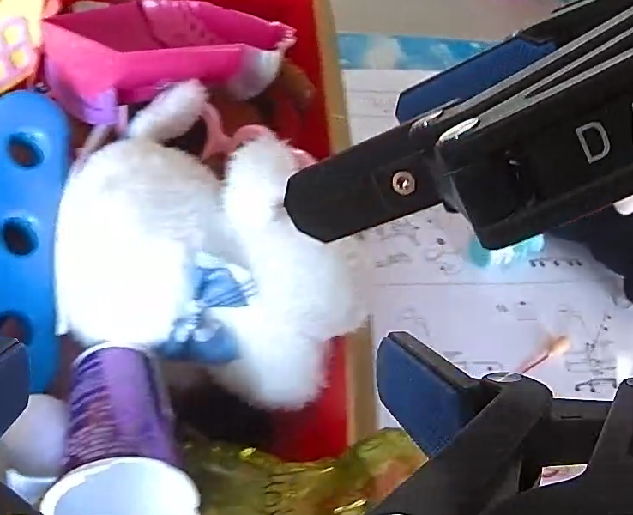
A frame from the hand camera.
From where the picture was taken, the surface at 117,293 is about 22.1 cm away.
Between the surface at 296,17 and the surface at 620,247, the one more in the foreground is the surface at 296,17.
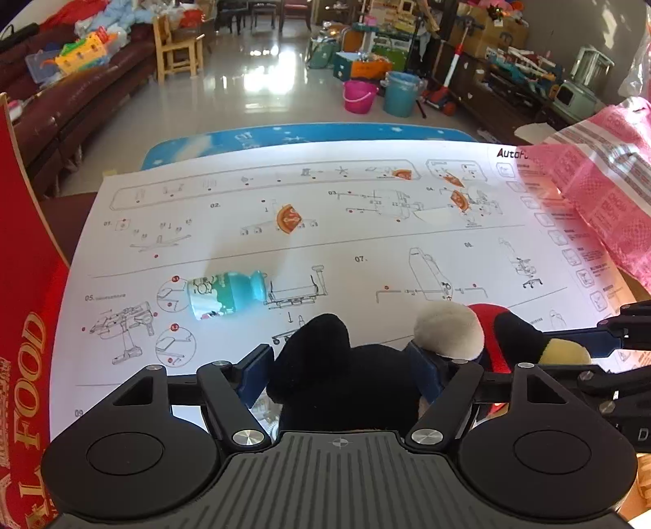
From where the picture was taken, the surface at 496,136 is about 150.8 cm away.
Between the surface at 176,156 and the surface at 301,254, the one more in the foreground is the surface at 301,254.
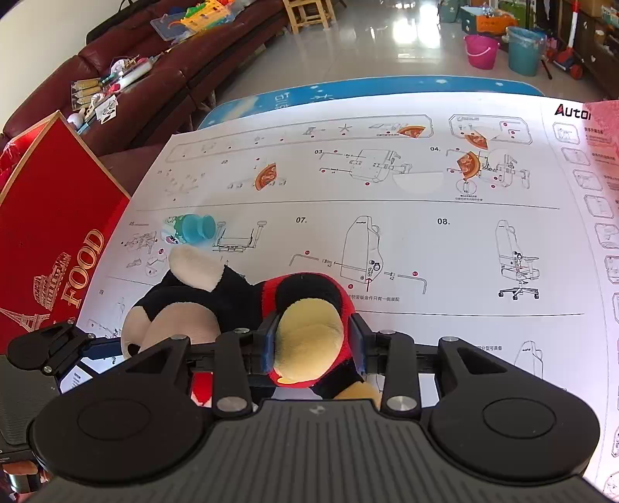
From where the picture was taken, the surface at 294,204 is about 29.7 cm away.
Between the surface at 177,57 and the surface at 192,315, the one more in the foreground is the surface at 192,315.
